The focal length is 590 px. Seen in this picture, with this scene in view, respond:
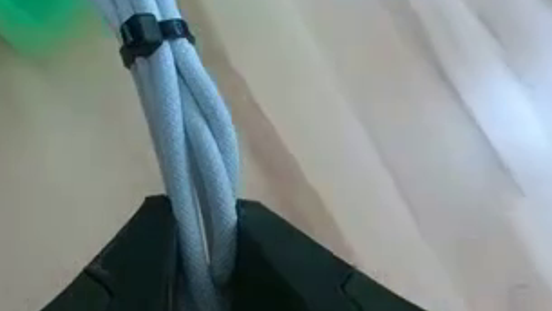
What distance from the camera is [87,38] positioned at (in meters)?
0.24

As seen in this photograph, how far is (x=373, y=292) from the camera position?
0.07 metres

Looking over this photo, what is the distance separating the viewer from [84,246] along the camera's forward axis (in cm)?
21.1

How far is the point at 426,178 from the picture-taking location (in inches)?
10.86

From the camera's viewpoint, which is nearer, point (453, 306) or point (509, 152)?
point (453, 306)

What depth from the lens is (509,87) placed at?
1.018ft

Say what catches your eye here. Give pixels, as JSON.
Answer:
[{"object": "bundled white USB cable", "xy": [156, 78]}]

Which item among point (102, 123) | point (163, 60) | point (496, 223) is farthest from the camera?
point (496, 223)

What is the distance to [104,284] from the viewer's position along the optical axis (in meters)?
0.07

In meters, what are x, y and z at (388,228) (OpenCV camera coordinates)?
(0.045, 0.030, 0.261)

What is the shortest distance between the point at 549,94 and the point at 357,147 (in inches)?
4.43

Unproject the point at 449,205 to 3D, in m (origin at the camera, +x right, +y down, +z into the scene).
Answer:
(0.073, 0.021, 0.276)

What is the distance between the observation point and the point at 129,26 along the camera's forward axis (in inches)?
3.74

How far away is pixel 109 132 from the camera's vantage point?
0.23 m

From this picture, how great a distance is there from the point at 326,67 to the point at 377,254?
3.33 inches

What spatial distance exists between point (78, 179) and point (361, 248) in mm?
118

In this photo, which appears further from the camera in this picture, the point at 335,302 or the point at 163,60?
the point at 163,60

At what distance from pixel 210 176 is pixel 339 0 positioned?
21.2cm
